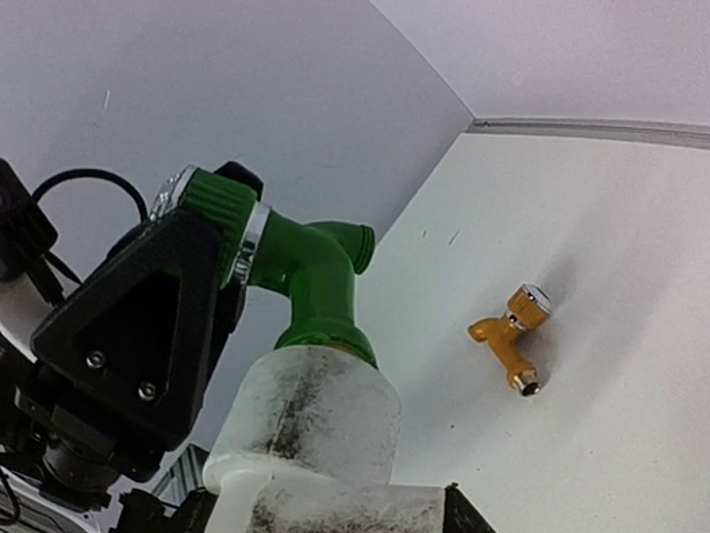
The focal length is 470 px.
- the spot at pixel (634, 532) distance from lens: 25 cm
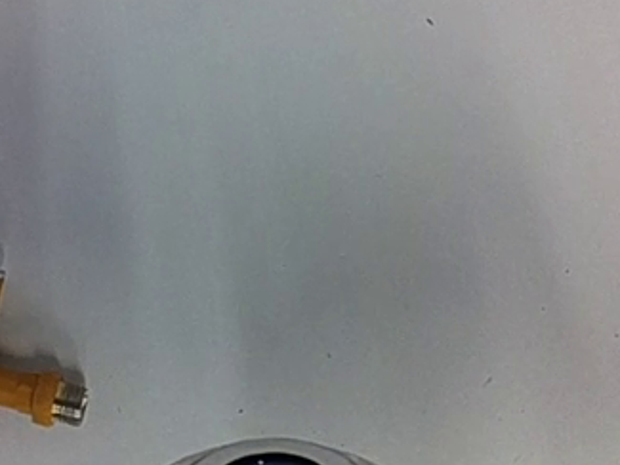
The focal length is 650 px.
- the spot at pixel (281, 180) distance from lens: 36 cm
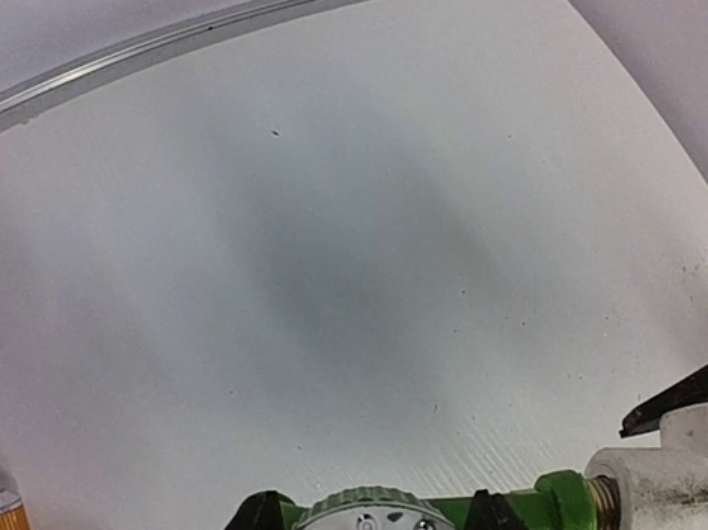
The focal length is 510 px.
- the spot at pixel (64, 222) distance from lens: 30 cm
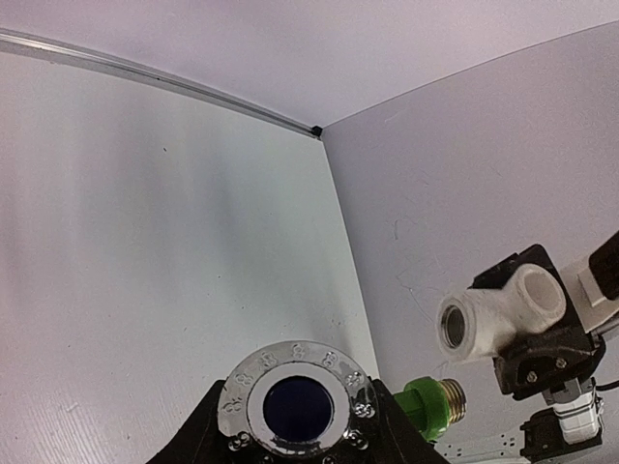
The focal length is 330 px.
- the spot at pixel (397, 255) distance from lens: 74 cm
